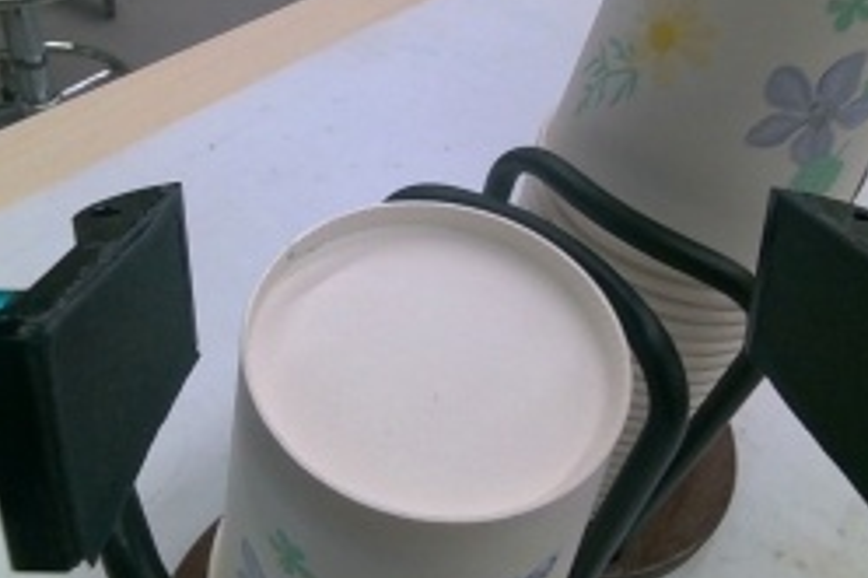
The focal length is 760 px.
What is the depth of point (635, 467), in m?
0.135
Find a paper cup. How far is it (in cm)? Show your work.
Position in the image: (435, 376)
Endpoints: (237, 410), (605, 459)
Apparent size = sqrt((605 - 237)^2 + (459 - 410)^2) = 371 px
Real size: about 5.0 cm
Depth = focal length * real size / apparent size = 760 * 5.0 / 371 = 10.2 cm
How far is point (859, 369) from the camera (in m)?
0.084
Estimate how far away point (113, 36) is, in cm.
156.9
